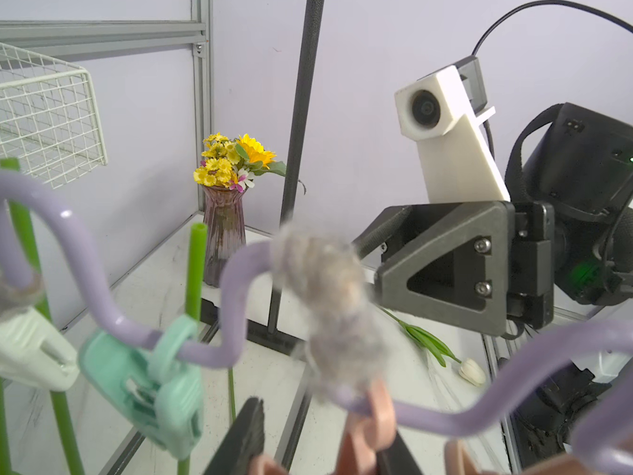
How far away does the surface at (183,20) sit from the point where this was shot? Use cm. 60.5
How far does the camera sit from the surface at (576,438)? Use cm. 6.8
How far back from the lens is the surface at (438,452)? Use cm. 47.3
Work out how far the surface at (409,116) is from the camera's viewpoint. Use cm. 19.6
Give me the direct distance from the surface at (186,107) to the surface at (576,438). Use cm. 77.9
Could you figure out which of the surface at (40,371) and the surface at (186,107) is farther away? surface at (186,107)
